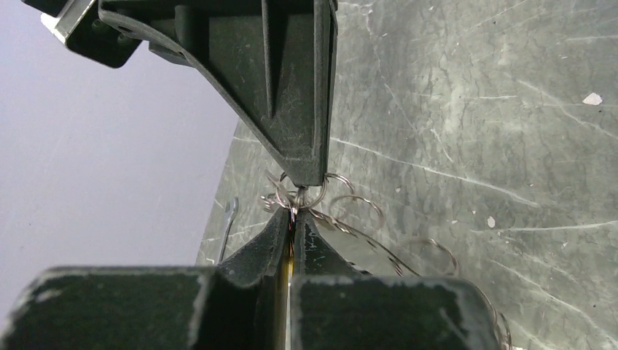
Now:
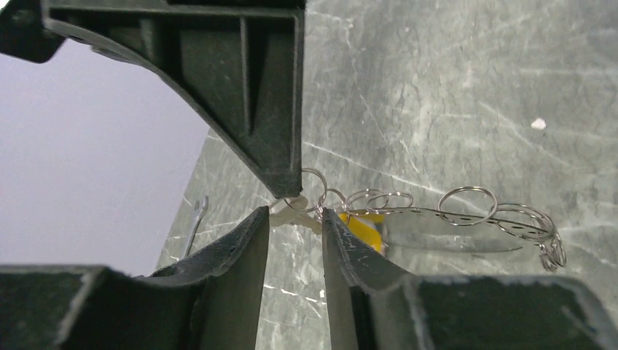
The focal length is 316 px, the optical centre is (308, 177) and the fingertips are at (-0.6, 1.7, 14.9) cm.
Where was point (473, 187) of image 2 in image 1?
[516, 176]
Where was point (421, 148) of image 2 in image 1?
[455, 136]
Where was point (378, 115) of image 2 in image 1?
[405, 104]
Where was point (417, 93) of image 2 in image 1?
[446, 77]
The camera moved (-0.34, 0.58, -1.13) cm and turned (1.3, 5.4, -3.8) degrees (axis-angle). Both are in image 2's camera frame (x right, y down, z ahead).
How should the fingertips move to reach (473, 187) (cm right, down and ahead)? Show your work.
In image 1: (516, 176)
Lens distortion: small
Without the rotation = (516, 176) rotated by (-1.3, -5.4, 3.8) degrees = (475, 195)
Parallax in y = 195 - 187 = 8 px, too small to triangulate
Estimated depth ~ 25.5 cm
Right of the camera ~ 13.5 cm
Down from the camera ~ 0.9 cm
Offset = (right, down, depth) - fingertips = (13.5, 0.9, 25.5) - (-0.6, 1.7, 14.9) = (14.1, -0.8, 10.6) cm
Between the fingers? no
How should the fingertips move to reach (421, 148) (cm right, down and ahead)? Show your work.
In image 1: (455, 136)
Lens distortion: small
Without the rotation = (455, 136) rotated by (-1.3, -5.4, 3.8) degrees = (422, 153)
Parallax in y = 153 - 148 = 5 px, too small to triangulate
Estimated depth ~ 31.0 cm
Right of the camera = (x - centre x) * depth / focal length = (421 - 308) * 31.0 / 316 = 11.1 cm
Down from the camera = (y - centre y) * depth / focal length = (148 - 177) * 31.0 / 316 = -2.8 cm
Offset = (right, down, depth) - fingertips = (11.1, -2.8, 31.0) - (-0.6, 1.7, 14.9) = (11.7, -4.5, 16.1) cm
Between the fingers? no
